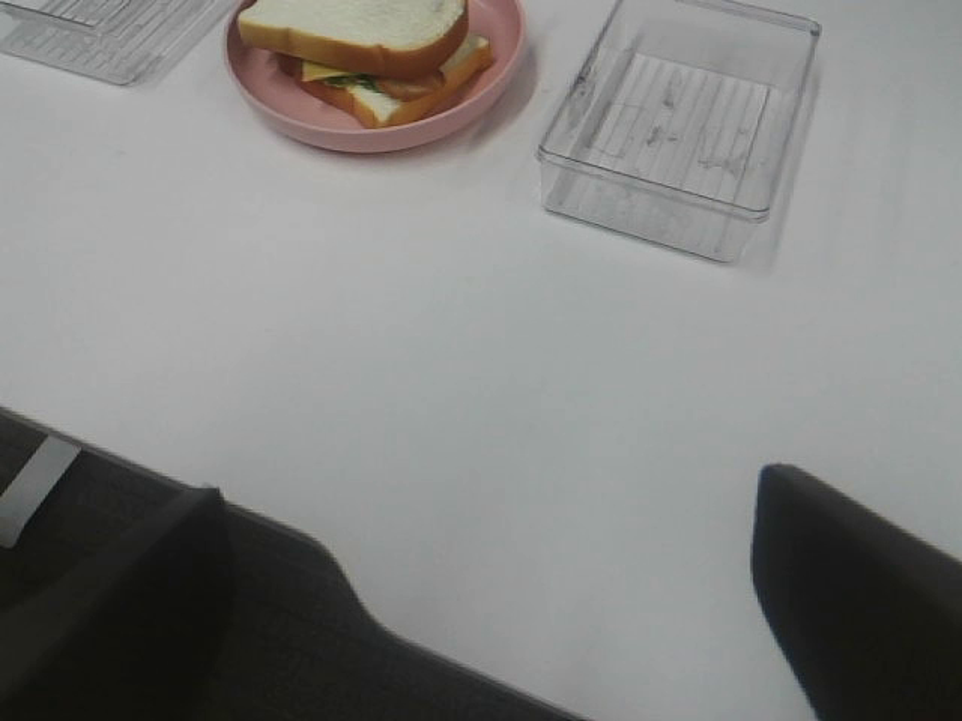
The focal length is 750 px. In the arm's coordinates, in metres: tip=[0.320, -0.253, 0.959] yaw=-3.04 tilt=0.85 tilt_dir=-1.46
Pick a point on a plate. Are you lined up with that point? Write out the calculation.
Plate: pixel (295, 113)
Going straight down, the gripper lands at: (474, 655)
Error right in the image: about -0.118 m
Error up in the image: about 0.336 m
Image right, in the arm's axes = (cos(yaw), sin(yaw)) = (cos(-3.04), sin(-3.04)) = (-0.995, -0.101)
Image up, in the arm's axes = (-sin(yaw), cos(yaw)) = (0.101, -0.995)
Move = error right * image right + error up * image up = -0.118 * (-0.995, -0.101) + 0.336 * (0.101, -0.995) = (0.151, -0.322) m
Target = tip + move = (0.320, -0.253) + (0.151, -0.322) = (0.471, -0.575) m
Distance to move = sqrt(0.151^2 + (-0.322)^2) = 0.356 m
Lined up (within 0.02 m)? 0.356 >= 0.02, so no
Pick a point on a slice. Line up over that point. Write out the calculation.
Slice: pixel (385, 38)
Going straight down, the gripper lands at: (474, 655)
Error right in the image: about -0.055 m
Error up in the image: about 0.351 m
Image right, in the arm's axes = (cos(yaw), sin(yaw)) = (cos(-3.04), sin(-3.04)) = (-0.995, -0.101)
Image up, in the arm's axes = (-sin(yaw), cos(yaw)) = (0.101, -0.995)
Move = error right * image right + error up * image up = -0.055 * (-0.995, -0.101) + 0.351 * (0.101, -0.995) = (0.090, -0.344) m
Target = tip + move = (0.320, -0.253) + (0.090, -0.344) = (0.410, -0.597) m
Distance to move = sqrt(0.090^2 + (-0.344)^2) = 0.356 m
Lined up before the move (within 0.02 m)? 0.356 >= 0.02, so no
